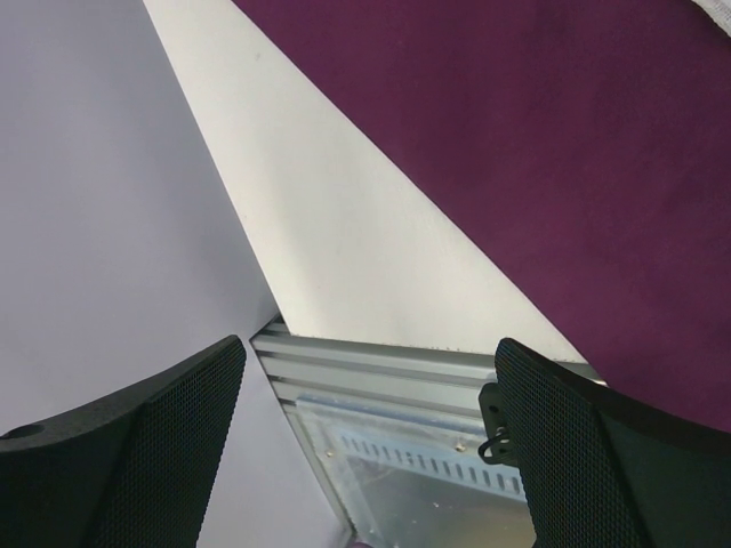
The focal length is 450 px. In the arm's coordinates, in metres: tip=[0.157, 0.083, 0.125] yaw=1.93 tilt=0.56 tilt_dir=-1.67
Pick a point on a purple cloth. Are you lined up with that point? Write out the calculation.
Purple cloth: at (562, 125)
Going straight down, the gripper lands at: (478, 206)
Gap right in the picture ≈ 0.031 m
Gap up in the picture ≈ 0.046 m
Picture right, in the arm's axes = (cos(yaw), sin(yaw)) = (cos(1.93), sin(1.93)) = (-0.352, 0.936)
Picture up, in the arm's axes = (-sin(yaw), cos(yaw)) = (-0.936, -0.352)
Move = gap right × picture right + gap up × picture up = 0.031 × (-0.352, 0.936) + 0.046 × (-0.936, -0.352) = (-0.054, 0.013) m
Goal = tip + move = (0.157, 0.083) + (-0.054, 0.013) = (0.103, 0.096) m
Distance to move = √((-0.054)² + 0.013²) = 0.056 m
Lined up (within 0.02 m)? 0.056 ≥ 0.02, so no
